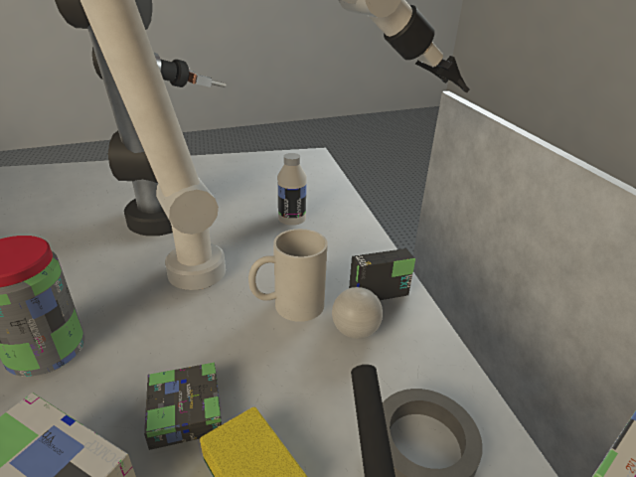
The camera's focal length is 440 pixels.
The bottle at pixel (x=291, y=191) lies at roughly 79 centimetres from the camera.
From the viewpoint of this photo, the spot at pixel (x=299, y=368) is 54 centimetres away.
The range from the camera to the box at pixel (x=384, y=272) is 62 centimetres.
Measured from the camera, the mug at pixel (x=295, y=274) is 56 centimetres away.
The distance between the camera and the spot at pixel (x=138, y=77) comes out to 49 centimetres.
